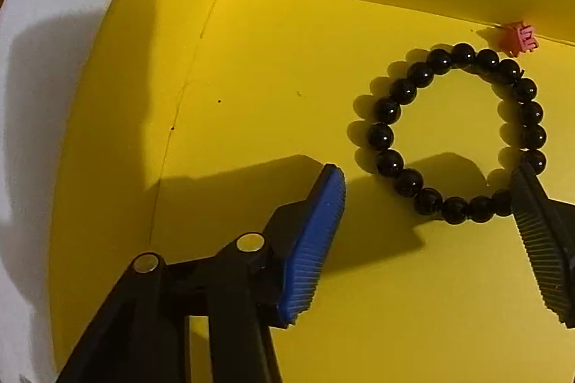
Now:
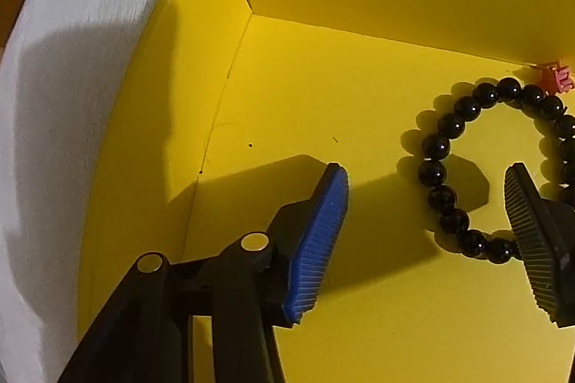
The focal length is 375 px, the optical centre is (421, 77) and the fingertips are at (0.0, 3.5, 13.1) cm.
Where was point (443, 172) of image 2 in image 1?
[390, 136]
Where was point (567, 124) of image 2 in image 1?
[525, 88]
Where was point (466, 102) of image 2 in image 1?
[419, 68]
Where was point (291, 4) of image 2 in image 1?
out of view
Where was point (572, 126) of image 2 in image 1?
[530, 89]
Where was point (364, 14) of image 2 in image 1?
out of view
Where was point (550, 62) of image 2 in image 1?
[514, 22]
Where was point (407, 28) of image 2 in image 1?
out of view
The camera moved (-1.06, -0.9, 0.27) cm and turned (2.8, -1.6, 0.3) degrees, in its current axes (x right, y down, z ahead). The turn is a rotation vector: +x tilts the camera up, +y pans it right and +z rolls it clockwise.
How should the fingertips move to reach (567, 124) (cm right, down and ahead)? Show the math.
Match in image 1: (525, 88)
Lens distortion: too large to triangulate
Estimated depth ≈ 13.8 cm
Right of the camera ≈ 5.7 cm
Down from the camera ≈ 1.8 cm
Offset = (right, down, depth) - fingertips = (5.7, 1.8, 13.8) - (0.0, 3.5, 13.1) = (5.7, -1.7, 0.7) cm
Would the fingertips close on that exact spot? no
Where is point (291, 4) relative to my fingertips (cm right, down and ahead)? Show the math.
Match in image 1: out of view, so can't triangulate
Estimated depth ≈ 13.6 cm
Right of the camera ≈ -5.0 cm
Down from the camera ≈ -2.8 cm
Offset = (right, down, depth) - fingertips = (-5.0, -2.8, 13.6) - (0.0, 3.5, 13.1) = (-5.0, -6.3, 0.5) cm
Would the fingertips close on that exact spot? no
